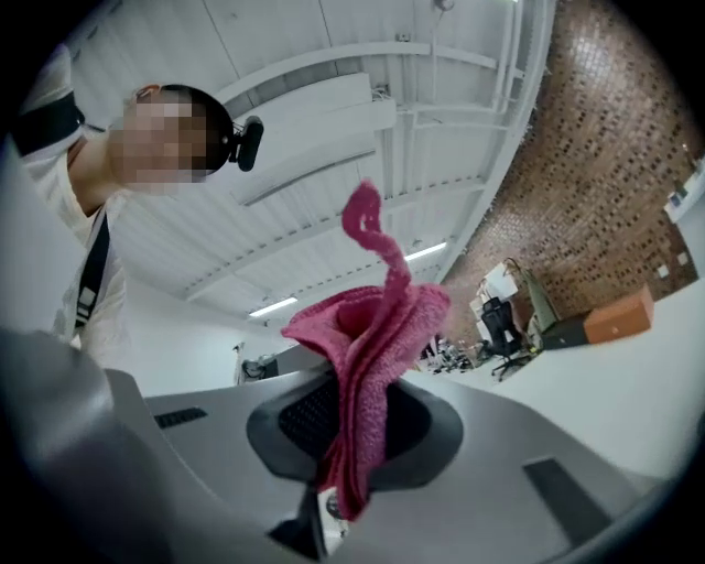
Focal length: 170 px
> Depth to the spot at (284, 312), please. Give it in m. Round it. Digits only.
4.6
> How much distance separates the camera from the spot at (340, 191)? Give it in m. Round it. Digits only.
1.9
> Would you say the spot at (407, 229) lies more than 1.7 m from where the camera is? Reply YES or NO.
YES
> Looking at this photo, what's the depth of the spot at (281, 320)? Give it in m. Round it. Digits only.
5.1
